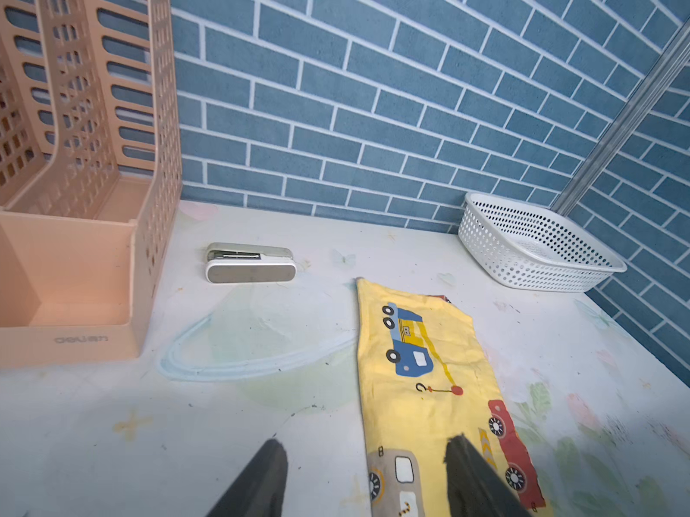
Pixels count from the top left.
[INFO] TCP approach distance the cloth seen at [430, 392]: 17.1 centimetres
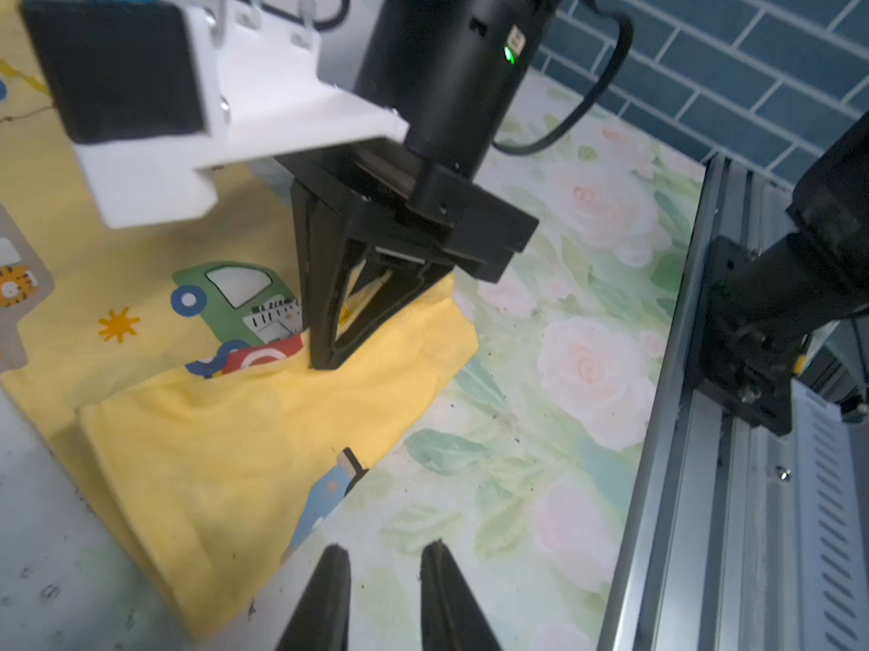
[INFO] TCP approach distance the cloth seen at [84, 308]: 11.9 centimetres
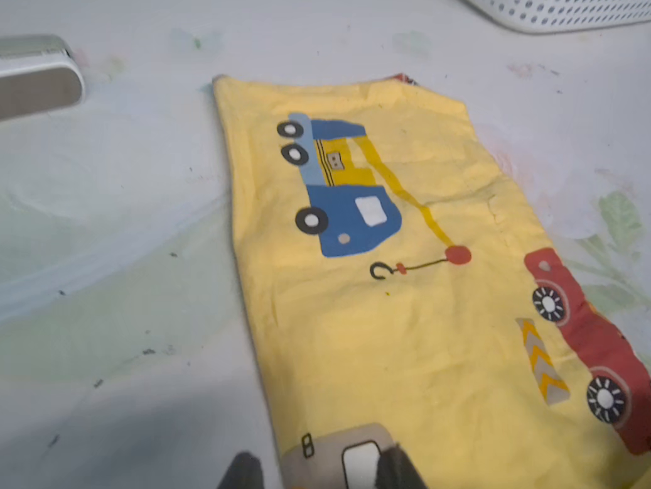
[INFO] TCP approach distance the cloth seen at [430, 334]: 8.7 centimetres
